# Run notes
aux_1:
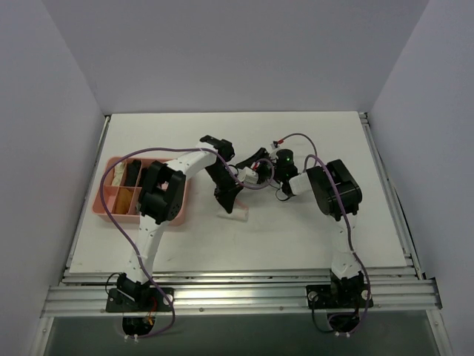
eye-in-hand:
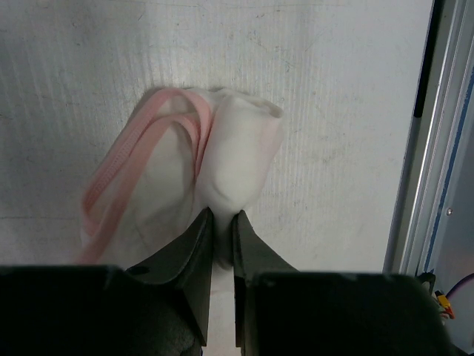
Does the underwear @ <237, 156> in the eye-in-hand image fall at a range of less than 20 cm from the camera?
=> yes
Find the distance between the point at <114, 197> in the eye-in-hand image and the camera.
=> It's 13.1 cm away.
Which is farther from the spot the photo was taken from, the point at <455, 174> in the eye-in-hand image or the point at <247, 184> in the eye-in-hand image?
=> The more distant is the point at <455, 174> in the eye-in-hand image.
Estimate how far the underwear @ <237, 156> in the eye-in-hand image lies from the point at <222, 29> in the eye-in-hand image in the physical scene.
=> 6.2 cm
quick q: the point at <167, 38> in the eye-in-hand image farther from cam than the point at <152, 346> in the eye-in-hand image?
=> yes
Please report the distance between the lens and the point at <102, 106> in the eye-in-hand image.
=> It's about 12.1 cm away.
